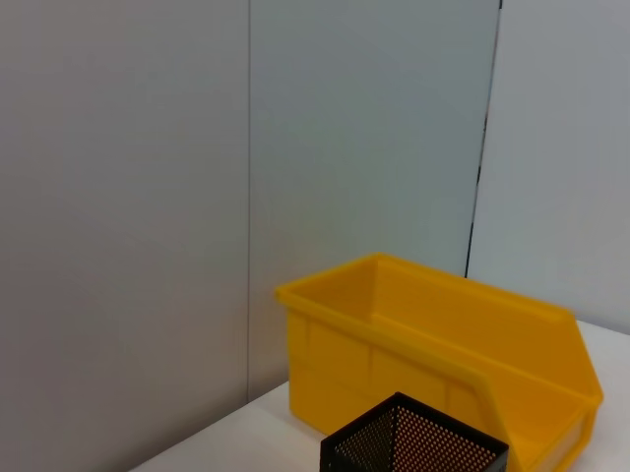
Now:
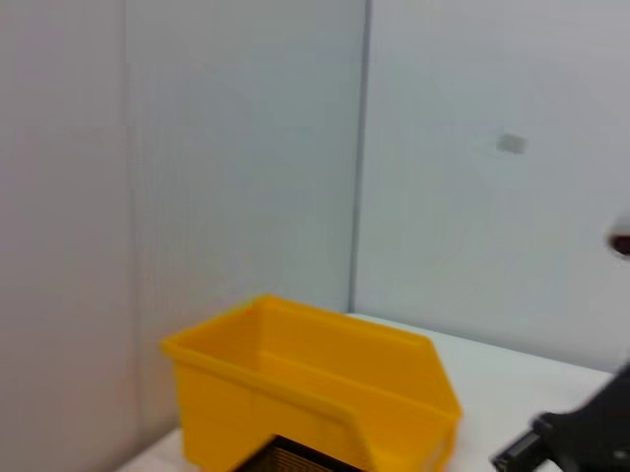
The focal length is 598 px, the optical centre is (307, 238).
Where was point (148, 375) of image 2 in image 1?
[257, 325]
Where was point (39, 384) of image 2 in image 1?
[154, 320]
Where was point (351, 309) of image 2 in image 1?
hidden
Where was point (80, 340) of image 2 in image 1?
[195, 280]
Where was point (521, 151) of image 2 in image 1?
out of view
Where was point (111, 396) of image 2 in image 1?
[221, 342]
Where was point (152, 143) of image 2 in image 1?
[277, 80]
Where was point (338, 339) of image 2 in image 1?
[461, 305]
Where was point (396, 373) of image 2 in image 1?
[527, 347]
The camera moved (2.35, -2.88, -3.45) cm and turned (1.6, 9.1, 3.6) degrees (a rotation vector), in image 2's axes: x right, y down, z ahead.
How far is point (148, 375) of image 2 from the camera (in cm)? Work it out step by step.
Match in image 1: (257, 325)
Lens distortion: small
Without the rotation = (257, 325) rotated by (-1.6, -9.1, -3.6) degrees = (165, 351)
Disparity in y = 351 − 375 = -24 px
Pixels from centre = 351 − 238 = 113 px
Depth = (focal length × move down − pixels from centre × move ahead) ÷ disparity = (598 × (-2.88) − 113 × (-3.45)) ÷ (-24) = (-1722.24 − (-389.85)) ÷ (-24) = -1332.39 ÷ (-24) = 55.5 cm
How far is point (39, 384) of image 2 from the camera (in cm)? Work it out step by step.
Match in image 1: (154, 320)
Lens distortion: small
Without the rotation = (154, 320) rotated by (-1.6, -9.1, -3.6) degrees = (53, 355)
Disparity in y = 355 − 384 = -29 px
Pixels from centre = 355 − 238 = 117 px
Depth = (focal length × move down − pixels from centre × move ahead) ÷ disparity = (598 × (-2.88) − 117 × (-3.45)) ÷ (-29) = (-1722.24 − (-403.65)) ÷ (-29) = -1318.59 ÷ (-29) = 45.5 cm
